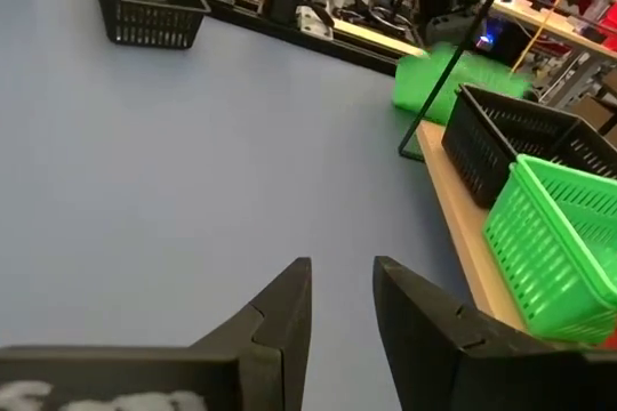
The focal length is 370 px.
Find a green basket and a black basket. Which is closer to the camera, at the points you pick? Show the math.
Green basket: at (586, 258), depth ≈ 18.9 cm
Black basket: at (150, 23), depth ≈ 38.7 cm
Comparison: 18.9 < 38.7
Answer: green basket
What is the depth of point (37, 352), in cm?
3.5
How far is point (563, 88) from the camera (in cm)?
273.6
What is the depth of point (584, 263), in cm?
19.1
